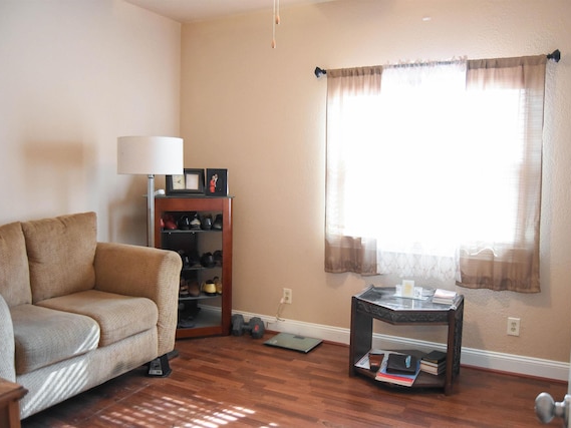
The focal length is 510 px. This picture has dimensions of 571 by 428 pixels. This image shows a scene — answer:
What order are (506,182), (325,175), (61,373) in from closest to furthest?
(61,373), (506,182), (325,175)

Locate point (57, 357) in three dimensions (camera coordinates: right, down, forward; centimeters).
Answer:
(-111, 70, 253)

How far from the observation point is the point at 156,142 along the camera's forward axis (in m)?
3.42

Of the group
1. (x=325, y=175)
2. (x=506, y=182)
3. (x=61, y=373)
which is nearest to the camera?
(x=61, y=373)

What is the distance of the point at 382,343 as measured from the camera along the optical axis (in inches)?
146

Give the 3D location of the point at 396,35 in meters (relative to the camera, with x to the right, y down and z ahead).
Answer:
(0.76, -1.22, 3.51)

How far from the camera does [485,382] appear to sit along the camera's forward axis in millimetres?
3195

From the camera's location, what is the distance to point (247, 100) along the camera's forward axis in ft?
13.6

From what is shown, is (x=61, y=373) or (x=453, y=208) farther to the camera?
(x=453, y=208)

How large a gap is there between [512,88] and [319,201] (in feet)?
4.98

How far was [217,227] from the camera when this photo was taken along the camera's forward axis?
4.03m

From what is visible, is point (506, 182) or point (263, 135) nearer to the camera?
point (506, 182)

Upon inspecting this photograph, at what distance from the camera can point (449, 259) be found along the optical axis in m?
3.43

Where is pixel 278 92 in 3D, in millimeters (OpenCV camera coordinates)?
(-54, -940, 3989)

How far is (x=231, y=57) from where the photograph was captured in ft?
13.7

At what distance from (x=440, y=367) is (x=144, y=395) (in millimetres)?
1770

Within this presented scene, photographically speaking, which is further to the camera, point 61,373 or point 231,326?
point 231,326

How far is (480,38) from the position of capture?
10.7ft

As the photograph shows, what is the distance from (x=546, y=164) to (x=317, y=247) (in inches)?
65.5

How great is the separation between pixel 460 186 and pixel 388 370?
4.12 ft

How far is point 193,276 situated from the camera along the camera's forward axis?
432 centimetres

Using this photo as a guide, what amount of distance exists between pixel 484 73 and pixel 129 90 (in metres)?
2.56

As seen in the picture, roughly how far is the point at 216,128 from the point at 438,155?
6.06 feet
